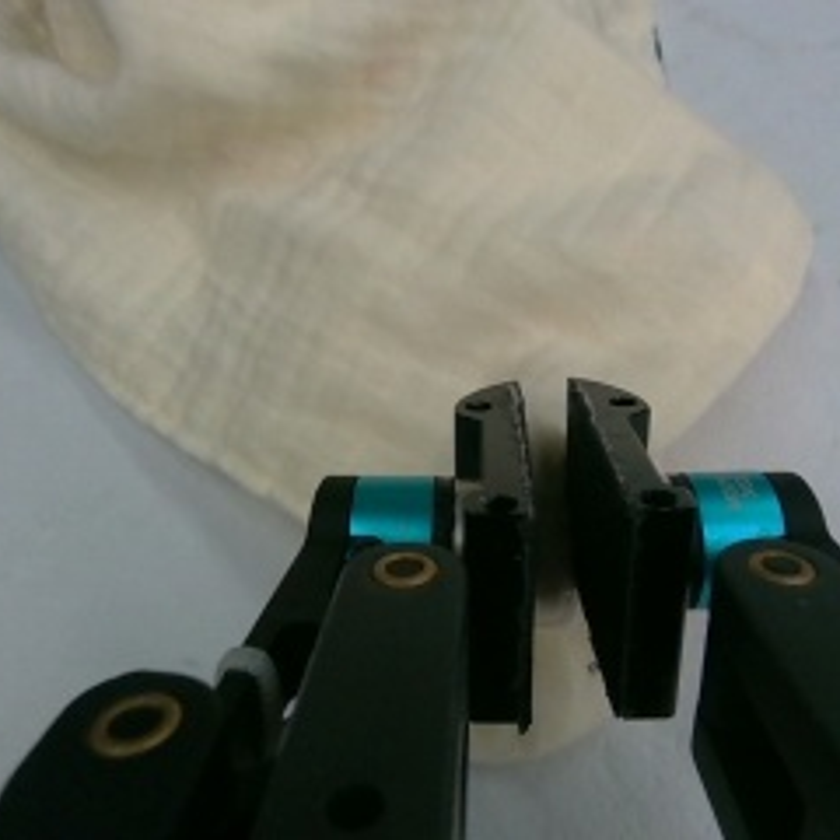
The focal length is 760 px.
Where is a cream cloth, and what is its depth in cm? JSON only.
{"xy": [355, 208], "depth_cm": 16.0}
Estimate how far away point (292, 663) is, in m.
0.07
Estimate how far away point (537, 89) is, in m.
0.17
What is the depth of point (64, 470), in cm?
14.4
